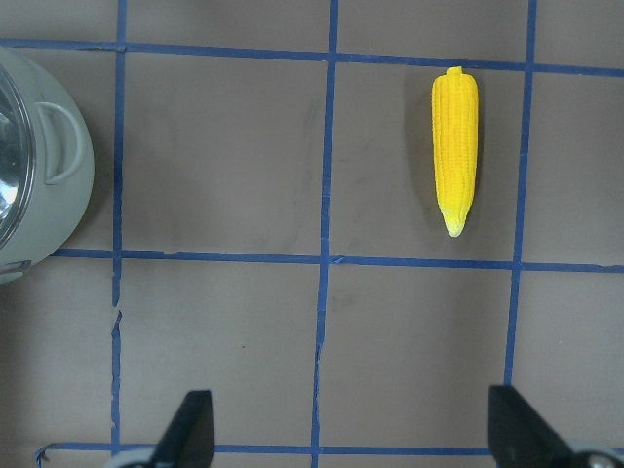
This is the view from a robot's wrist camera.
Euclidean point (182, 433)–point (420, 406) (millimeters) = 502
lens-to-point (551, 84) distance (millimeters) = 541
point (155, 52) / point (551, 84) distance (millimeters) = 468
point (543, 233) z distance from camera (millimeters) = 554
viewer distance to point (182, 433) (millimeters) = 118
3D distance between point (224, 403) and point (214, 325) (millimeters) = 98
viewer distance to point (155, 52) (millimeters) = 520
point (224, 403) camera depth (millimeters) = 554
